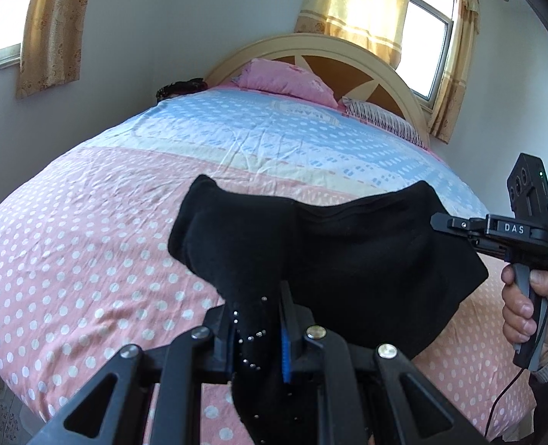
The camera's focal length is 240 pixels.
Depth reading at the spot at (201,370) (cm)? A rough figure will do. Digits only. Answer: 6
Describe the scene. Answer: A black piece of fabric is held up by grippers over a bed with pink and blue bedding. Pillows rest near an arched headboard, and patterned curtains hang by the windows. A hand is holding a black gripper device on the right.
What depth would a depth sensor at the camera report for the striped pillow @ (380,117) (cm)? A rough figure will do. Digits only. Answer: 137
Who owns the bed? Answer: Can't tell from the photo.
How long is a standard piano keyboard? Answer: About 1.2 metres.
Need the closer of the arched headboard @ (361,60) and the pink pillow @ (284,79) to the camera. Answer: pink pillow
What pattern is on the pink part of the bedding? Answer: It has pale polka dots on it.
